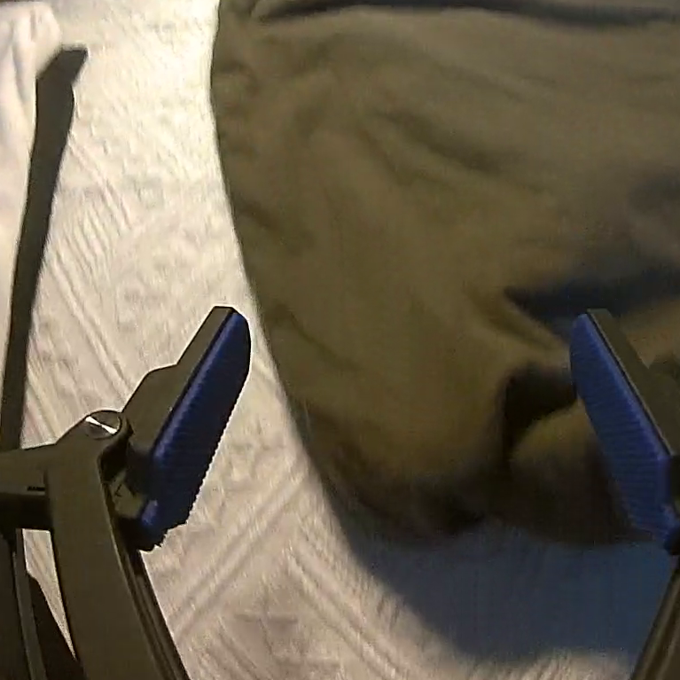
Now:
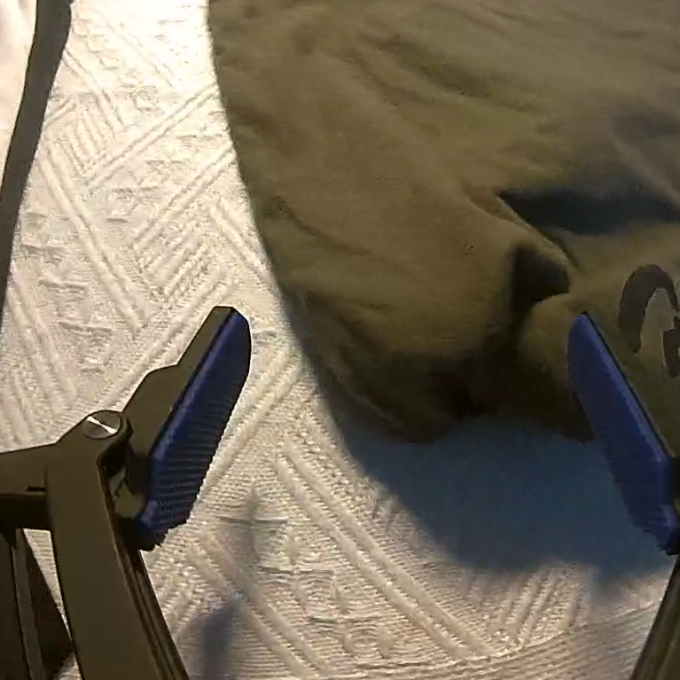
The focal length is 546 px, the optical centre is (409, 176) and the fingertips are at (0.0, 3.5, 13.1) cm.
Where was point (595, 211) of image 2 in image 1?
[608, 300]
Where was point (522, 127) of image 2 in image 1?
[534, 210]
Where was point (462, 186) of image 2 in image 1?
[470, 287]
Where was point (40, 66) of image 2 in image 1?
[44, 160]
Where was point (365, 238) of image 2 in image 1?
[370, 346]
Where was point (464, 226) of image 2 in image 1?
[471, 331]
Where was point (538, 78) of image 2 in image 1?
[552, 148]
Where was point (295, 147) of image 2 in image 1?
[300, 245]
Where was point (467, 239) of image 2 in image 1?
[474, 345]
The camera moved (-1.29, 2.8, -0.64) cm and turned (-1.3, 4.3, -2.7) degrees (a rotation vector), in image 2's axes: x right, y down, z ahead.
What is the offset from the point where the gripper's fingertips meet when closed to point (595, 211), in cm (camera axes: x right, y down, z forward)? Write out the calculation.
Match in image 1: (608, 300)
Lens distortion: too large to triangulate
Estimated depth: about 18.1 cm
Right of the camera: about 6.4 cm
Down from the camera: about 1.2 cm
Offset = (right, down, depth) - fingertips = (6.4, 1.2, 18.1) - (0.0, 3.5, 13.1) = (6.4, -2.3, 5.0) cm
Between the fingers? no
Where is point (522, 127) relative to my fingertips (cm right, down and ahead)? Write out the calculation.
Match in image 1: (534, 210)
Lens distortion: small
Corrected for the turn = (534, 210) rotated by (1.3, -4.3, 2.7) degrees = (490, 202)
Parallax in y = 202 - 127 = 75 px
Pixels from centre = 202 - 176 = 26 px
Depth = (focal length * move down - pixels from centre * move ahead) / parallax = (546 * 2.8 - 26 * (-0.64)) / 75 = (1528.8 - (-16.64)) / 75 = 1545.44 / 75 = 20.6 cm
Right of the camera = (x - centre x) * depth / focal length = (522 - 409) * 20.6 / 546 = 4.3 cm
Down from the camera = (y - centre y) * depth / focal length = (127 - 176) * 20.6 / 546 = -1.8 cm
Offset = (right, down, depth) - fingertips = (4.3, -1.8, 20.6) - (0.0, 3.5, 13.1) = (4.3, -5.3, 7.5) cm
Between the fingers? no
